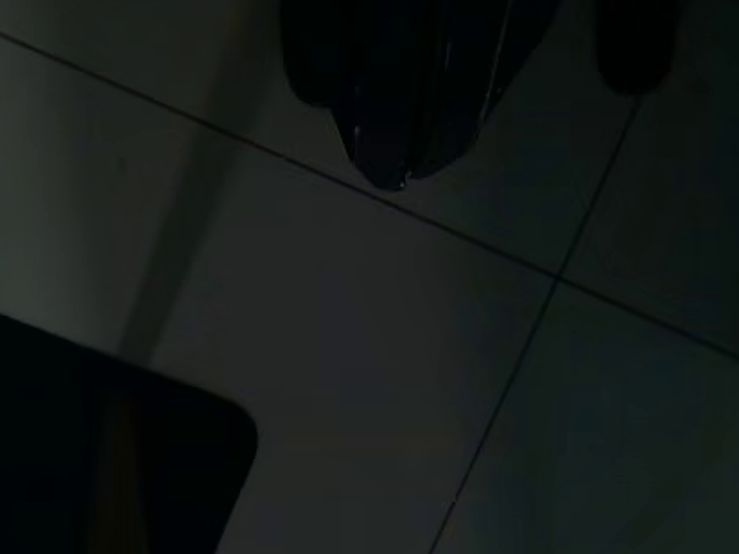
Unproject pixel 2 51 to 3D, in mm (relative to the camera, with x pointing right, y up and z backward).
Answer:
(-312, 192, -583)

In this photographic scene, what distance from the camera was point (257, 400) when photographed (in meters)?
0.666

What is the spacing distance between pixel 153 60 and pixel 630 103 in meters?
0.424

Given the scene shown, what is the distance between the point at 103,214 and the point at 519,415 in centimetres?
43.0

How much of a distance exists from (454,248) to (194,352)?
0.842 feet

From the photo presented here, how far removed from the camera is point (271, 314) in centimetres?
65.0

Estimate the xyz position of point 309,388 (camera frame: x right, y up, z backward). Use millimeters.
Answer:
(-58, -103, -669)

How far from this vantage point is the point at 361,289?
654 millimetres

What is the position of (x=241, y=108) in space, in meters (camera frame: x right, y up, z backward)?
(-0.113, 0.148, -0.614)

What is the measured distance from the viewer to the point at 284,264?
2.106ft

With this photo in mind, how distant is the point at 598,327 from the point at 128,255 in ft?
1.446

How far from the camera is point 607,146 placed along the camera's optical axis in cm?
65.0

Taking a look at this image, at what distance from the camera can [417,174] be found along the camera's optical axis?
96mm

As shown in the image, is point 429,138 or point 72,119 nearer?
point 429,138

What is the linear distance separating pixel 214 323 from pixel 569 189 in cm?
34.6

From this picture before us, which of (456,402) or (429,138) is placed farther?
(456,402)

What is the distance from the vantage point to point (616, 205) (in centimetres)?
66.3

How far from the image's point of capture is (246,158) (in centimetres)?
62.1

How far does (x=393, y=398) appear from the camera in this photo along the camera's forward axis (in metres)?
0.680

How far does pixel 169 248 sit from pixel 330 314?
0.157 m
